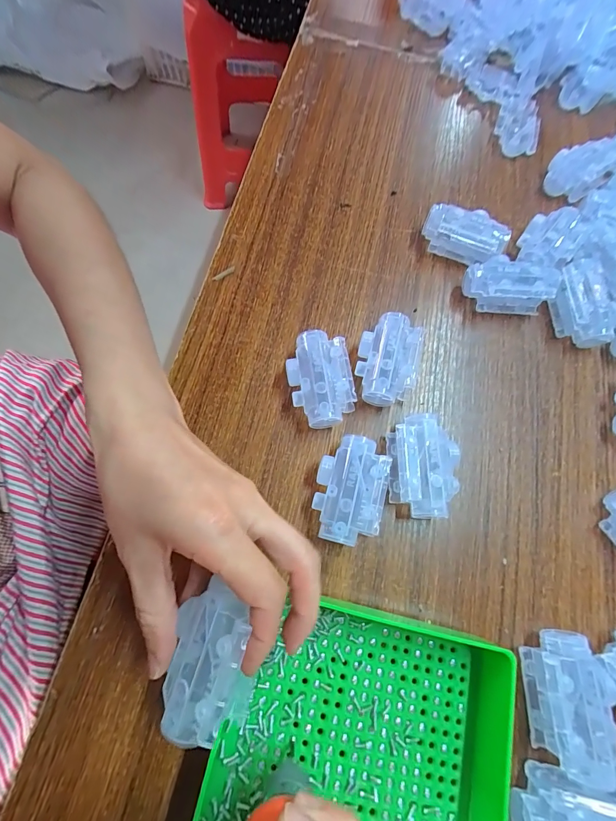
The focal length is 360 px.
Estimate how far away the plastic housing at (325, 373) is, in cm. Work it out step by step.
Opposite edges: (310, 330), (329, 427)
True size ≈ 7.3 cm
Size in the image = √((329 - 310)² + (427 - 330)²) = 99 px
Depth = focal length × true size / size in the image = 360 × 7.3 / 99 = 26.5 cm
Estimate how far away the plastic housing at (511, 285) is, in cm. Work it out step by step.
Opposite edges: (462, 281), (557, 289)
True size ≈ 7.8 cm
Size in the image = √((557 - 462)² + (289 - 281)²) = 95 px
Depth = focal length × true size / size in the image = 360 × 7.8 / 95 = 29.6 cm
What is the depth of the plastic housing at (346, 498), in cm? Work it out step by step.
Opposite edges: (360, 435), (338, 544)
True size ≈ 7.5 cm
Size in the image = √((360 - 338)² + (544 - 435)²) = 111 px
Depth = focal length × true size / size in the image = 360 × 7.5 / 111 = 24.3 cm
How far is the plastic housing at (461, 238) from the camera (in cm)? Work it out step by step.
Opposite edges: (425, 220), (505, 248)
True size ≈ 7.3 cm
Size in the image = √((505 - 425)² + (248 - 220)²) = 85 px
Depth = focal length × true size / size in the image = 360 × 7.3 / 85 = 30.9 cm
